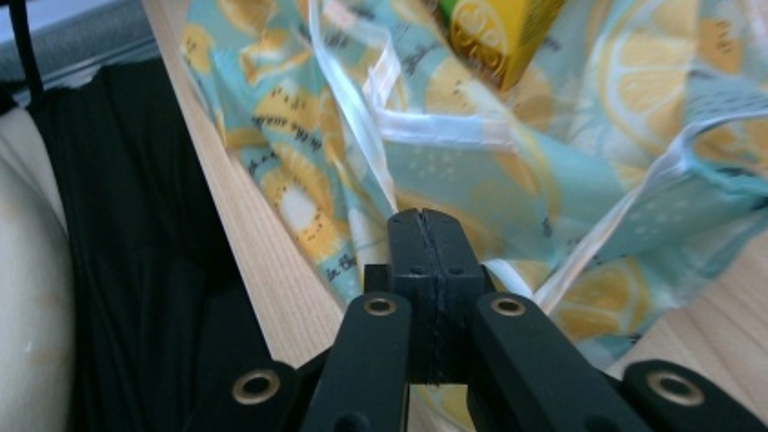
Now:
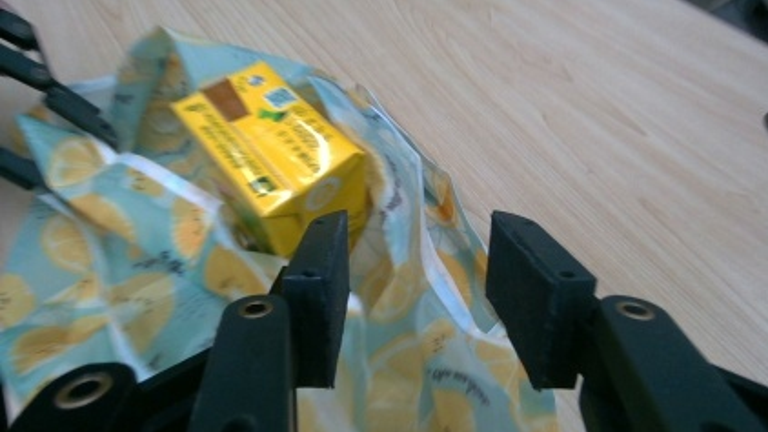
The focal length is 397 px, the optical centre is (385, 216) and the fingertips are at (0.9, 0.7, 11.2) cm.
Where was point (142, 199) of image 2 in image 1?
out of view
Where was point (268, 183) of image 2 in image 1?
out of view
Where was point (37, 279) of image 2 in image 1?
[217, 34]
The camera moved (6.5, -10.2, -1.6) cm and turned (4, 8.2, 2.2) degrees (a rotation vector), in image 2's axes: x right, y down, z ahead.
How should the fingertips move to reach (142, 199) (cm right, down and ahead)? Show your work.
Same point in image 1: out of view, so can't triangulate
Depth by eye ≈ 19.1 cm
Right of the camera = (x - centre x) · depth / focal length = (142 - 385) · 19.1 / 397 = -11.7 cm
Down from the camera = (y - centre y) · depth / focal length = (199 - 216) · 19.1 / 397 = -0.8 cm
Offset = (right, down, depth) - fingertips = (-11.7, -0.8, 19.1) - (0.9, 0.7, 11.2) = (-12.6, -1.5, 7.9) cm
Between the fingers? no
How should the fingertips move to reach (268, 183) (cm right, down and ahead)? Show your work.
Same point in image 1: out of view, so can't triangulate
Depth by eye ≈ 12.6 cm
Right of the camera = (x - centre x) · depth / focal length = (268 - 385) · 12.6 / 397 = -3.7 cm
Down from the camera = (y - centre y) · depth / focal length = (183 - 216) · 12.6 / 397 = -1.0 cm
Offset = (right, down, depth) - fingertips = (-3.7, -1.0, 12.6) - (0.9, 0.7, 11.2) = (-4.6, -1.7, 1.4) cm
Between the fingers? no
